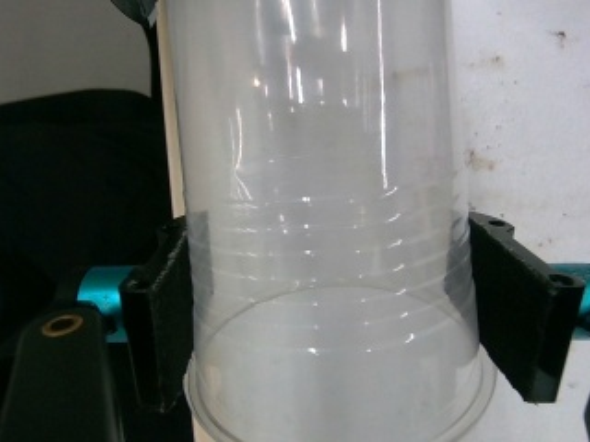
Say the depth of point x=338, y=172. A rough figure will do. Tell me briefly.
Looks like 3 inches.
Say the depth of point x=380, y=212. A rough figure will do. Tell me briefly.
Looks like 3 inches.
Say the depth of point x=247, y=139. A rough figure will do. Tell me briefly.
Looks like 3 inches.
